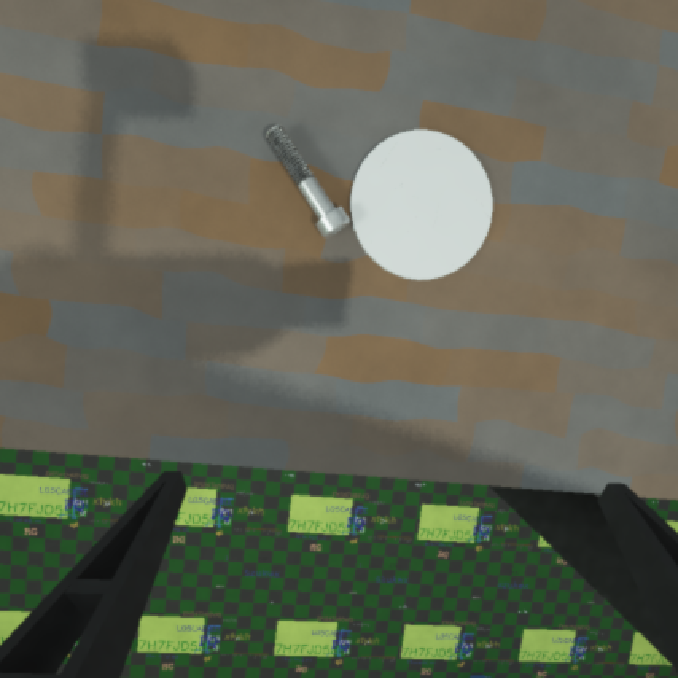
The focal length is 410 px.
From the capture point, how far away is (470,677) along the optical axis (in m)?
1.221

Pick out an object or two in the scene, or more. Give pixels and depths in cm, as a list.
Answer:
- coaster (420, 204): 25.4 cm
- bolt (307, 183): 23.8 cm

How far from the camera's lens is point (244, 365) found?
0.256 m

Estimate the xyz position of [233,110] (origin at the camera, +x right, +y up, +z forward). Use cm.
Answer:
(-6.2, 13.3, 24.7)

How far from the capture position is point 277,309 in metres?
0.256

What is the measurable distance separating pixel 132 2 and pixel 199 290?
0.162 metres

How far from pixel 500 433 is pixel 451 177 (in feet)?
0.556

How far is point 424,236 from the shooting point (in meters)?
0.255

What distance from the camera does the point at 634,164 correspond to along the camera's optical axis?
0.265 metres

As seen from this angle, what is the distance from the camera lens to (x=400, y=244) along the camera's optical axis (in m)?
0.254

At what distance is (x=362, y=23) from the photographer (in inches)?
9.80

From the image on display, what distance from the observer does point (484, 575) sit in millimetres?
1209

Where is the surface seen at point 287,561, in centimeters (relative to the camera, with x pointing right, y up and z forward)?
(-15.1, -64.6, 116.5)

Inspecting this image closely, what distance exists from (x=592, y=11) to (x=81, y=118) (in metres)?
0.315
